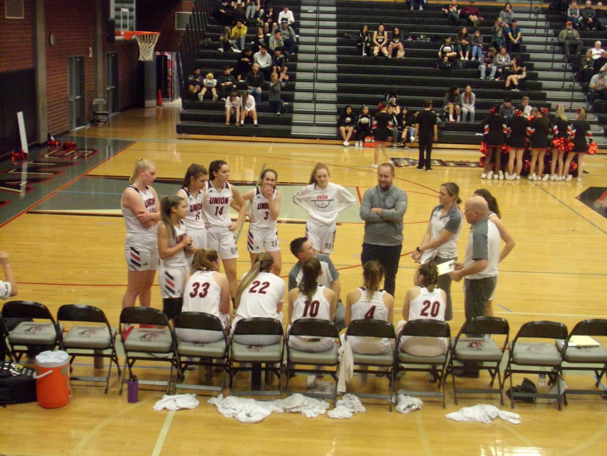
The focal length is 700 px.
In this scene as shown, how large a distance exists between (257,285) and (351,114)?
1494cm

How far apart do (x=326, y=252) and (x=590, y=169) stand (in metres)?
12.3

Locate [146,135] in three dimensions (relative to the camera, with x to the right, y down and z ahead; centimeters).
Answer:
(-468, -275, 2097)

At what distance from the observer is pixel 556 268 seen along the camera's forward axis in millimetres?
9852

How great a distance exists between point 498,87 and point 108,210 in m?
14.7

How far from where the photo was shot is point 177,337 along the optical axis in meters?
5.96

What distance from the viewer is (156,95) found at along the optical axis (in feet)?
102

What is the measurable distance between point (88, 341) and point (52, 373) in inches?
19.4

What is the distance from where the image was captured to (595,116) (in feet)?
70.7

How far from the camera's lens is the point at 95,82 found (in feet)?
77.2

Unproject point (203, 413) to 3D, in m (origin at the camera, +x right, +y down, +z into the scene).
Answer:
(-0.80, 1.48, 5.62)

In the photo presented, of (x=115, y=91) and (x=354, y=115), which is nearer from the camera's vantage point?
(x=354, y=115)

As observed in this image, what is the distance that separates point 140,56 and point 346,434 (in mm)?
20026

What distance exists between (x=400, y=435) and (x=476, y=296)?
183cm

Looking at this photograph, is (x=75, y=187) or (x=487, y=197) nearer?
(x=487, y=197)

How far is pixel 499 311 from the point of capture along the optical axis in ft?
26.8

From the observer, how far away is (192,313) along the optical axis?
229 inches

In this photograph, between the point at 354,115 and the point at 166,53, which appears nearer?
the point at 354,115

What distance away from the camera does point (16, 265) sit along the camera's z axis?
30.1 ft

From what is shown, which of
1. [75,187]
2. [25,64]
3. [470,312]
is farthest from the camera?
[25,64]

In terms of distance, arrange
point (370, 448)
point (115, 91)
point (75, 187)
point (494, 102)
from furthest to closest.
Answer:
point (115, 91), point (494, 102), point (75, 187), point (370, 448)

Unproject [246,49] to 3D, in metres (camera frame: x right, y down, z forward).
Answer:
(-1.84, -5.78, 22.83)

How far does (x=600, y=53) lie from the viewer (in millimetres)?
22828
